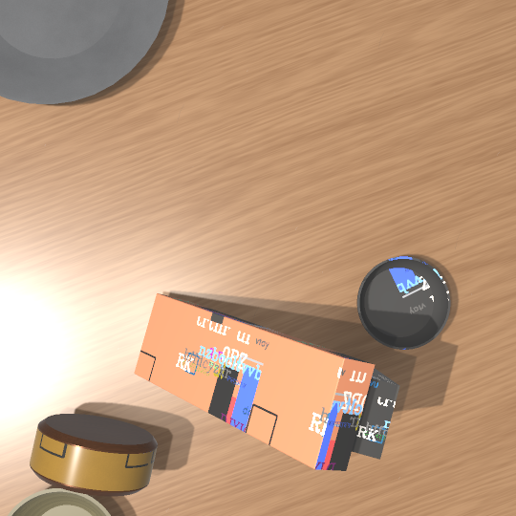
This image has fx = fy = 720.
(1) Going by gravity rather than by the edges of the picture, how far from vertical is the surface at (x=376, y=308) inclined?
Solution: 90 deg
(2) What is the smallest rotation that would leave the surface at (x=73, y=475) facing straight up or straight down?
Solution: 5 deg
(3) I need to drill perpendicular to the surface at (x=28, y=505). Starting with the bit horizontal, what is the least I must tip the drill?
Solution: 33 deg
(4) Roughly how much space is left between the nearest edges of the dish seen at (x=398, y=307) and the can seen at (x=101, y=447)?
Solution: 0.174 meters
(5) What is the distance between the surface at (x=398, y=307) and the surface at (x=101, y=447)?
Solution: 0.243 meters
